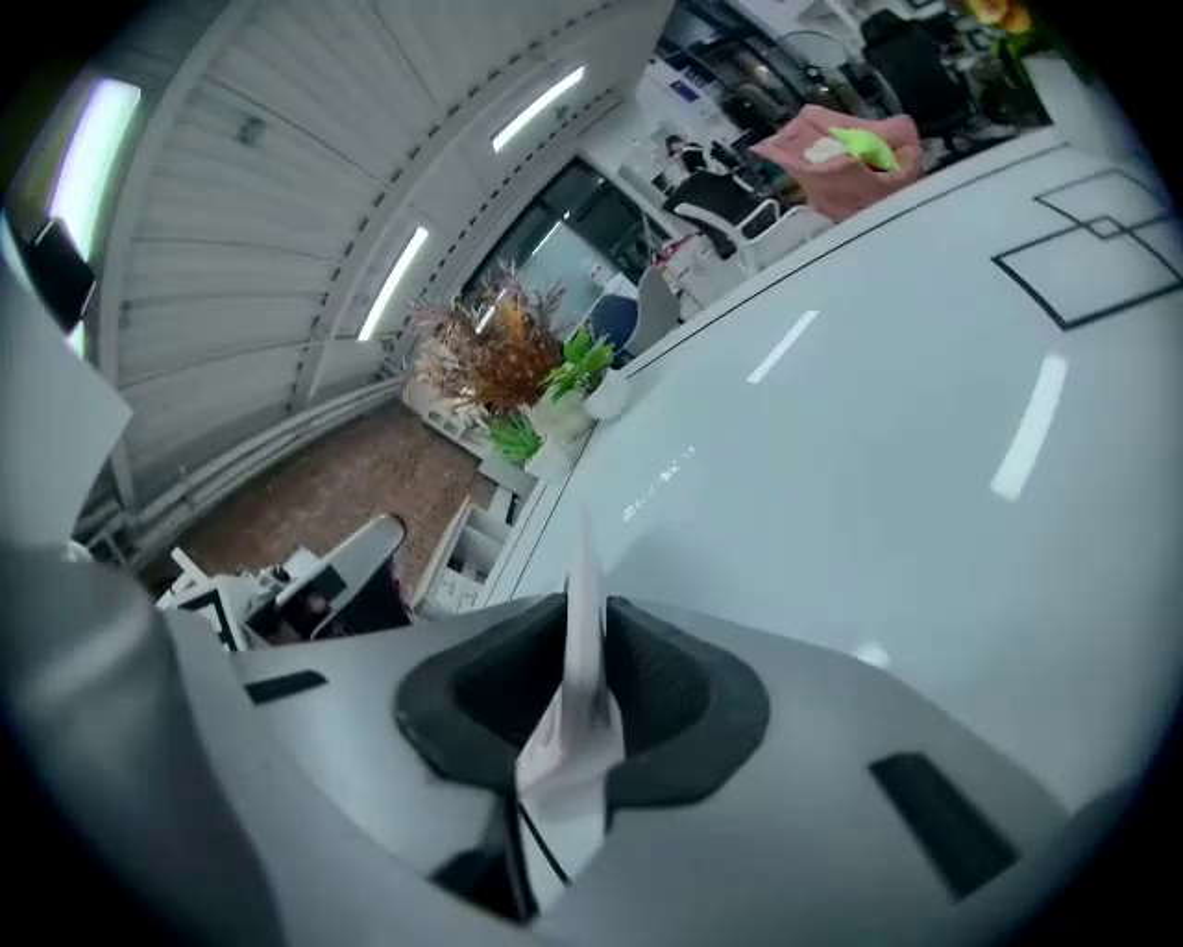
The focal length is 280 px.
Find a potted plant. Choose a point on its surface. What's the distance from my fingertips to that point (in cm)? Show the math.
Where the fingertips would meet: at (575, 595), depth ~ 10.7 cm
Potted plant: at (585, 372), depth ~ 30.6 cm
Ahead = object depth - fingertip depth = 30.6 - 10.7 = 19.9 cm
Right of the fingertips ~ -0.1 cm
Down from the fingertips ~ -15.6 cm
Straight-line distance = sqrt(ahead**2 + right**2 + down**2) = sqrt(19.9**2 + (-0.1)**2 + (-15.6)**2) = 25.3 cm
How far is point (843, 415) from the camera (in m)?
0.099
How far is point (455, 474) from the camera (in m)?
3.558
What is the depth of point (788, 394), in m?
0.132
